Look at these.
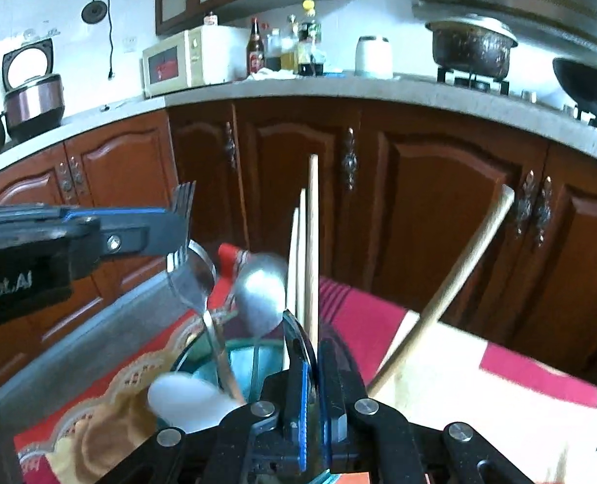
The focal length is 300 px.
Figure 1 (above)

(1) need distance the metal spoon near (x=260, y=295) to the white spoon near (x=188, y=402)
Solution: 8.2 cm
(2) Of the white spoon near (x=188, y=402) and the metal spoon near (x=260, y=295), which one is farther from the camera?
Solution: the metal spoon
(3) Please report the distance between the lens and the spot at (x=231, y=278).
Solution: 44.1 cm
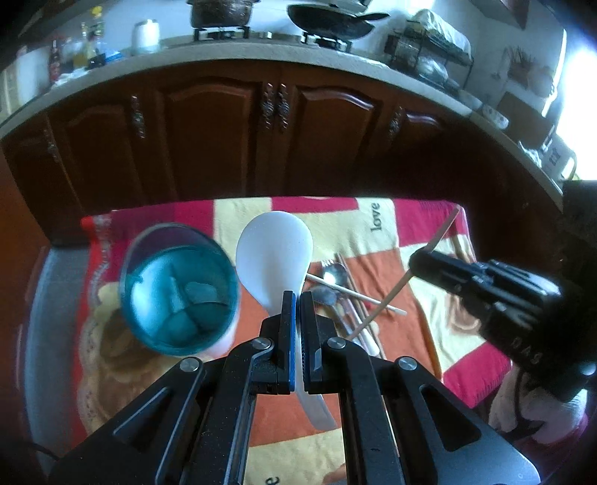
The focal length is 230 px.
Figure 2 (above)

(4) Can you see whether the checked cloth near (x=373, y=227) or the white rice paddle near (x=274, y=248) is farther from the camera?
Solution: the checked cloth
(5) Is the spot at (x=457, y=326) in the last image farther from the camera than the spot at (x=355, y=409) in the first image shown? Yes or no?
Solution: yes
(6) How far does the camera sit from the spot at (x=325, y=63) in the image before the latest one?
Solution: 87.4 cm
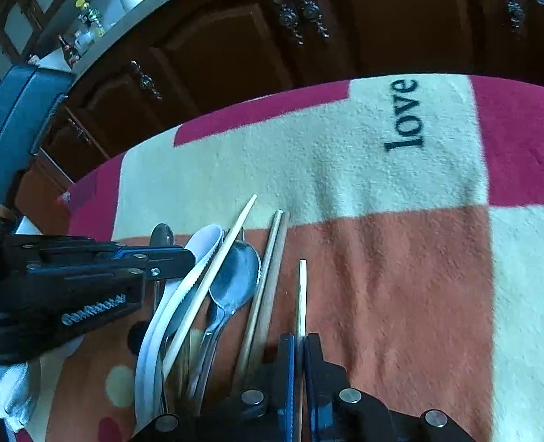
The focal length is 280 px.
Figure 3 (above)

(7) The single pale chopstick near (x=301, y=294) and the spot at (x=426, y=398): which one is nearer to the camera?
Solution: the spot at (x=426, y=398)
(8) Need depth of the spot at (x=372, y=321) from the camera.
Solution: 11.9 cm
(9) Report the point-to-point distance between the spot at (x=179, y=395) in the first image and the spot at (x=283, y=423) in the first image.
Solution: 7.9 cm
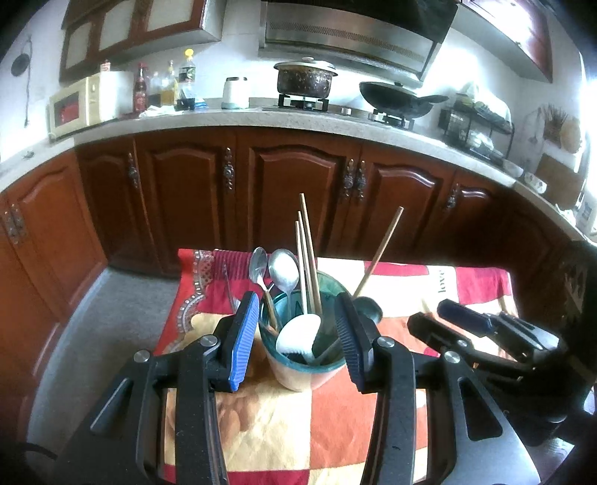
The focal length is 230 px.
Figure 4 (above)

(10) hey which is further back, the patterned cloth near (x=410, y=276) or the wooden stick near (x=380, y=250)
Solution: the patterned cloth
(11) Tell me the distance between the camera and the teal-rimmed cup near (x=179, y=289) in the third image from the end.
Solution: 22.7 cm
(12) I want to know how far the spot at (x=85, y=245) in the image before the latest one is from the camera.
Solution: 14.2 cm
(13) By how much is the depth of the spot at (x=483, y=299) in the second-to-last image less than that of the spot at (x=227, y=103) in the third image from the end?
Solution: 44.8 cm
